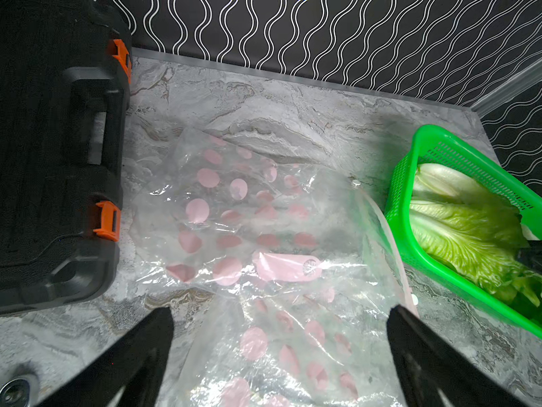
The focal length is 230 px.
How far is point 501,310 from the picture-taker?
32.2cm

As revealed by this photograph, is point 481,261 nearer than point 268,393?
No

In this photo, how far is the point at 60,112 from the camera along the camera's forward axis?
0.847 feet

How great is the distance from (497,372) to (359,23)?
65.4cm

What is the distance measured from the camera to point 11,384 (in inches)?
9.21

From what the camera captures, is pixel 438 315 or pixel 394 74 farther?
pixel 394 74

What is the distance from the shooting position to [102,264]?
0.241 meters

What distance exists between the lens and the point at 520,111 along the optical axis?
0.602 m

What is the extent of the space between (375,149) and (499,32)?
373mm

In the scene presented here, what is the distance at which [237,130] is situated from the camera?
0.401m

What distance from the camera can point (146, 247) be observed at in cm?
31.0

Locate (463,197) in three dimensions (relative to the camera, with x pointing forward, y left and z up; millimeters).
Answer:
(414, -368, 10)

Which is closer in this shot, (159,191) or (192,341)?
(192,341)

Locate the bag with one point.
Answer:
[243, 226]

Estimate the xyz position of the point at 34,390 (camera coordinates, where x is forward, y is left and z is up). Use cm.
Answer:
(24.6, 23.2, -17.2)

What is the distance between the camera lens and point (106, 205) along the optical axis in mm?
257

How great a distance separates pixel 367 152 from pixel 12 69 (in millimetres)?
537

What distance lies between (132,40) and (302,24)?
30.7cm
